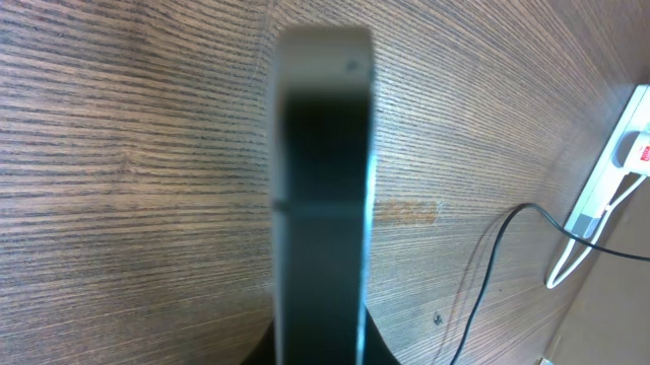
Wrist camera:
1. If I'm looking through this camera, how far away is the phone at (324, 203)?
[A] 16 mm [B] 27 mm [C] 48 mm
C
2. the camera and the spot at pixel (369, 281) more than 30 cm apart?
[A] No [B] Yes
A
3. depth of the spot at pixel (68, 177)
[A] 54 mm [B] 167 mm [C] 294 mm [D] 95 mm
D
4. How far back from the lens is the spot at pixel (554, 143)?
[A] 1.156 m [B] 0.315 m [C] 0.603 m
B
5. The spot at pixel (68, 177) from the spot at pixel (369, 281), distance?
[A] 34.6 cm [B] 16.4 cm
B
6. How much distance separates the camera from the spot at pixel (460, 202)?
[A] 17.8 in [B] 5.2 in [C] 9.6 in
C
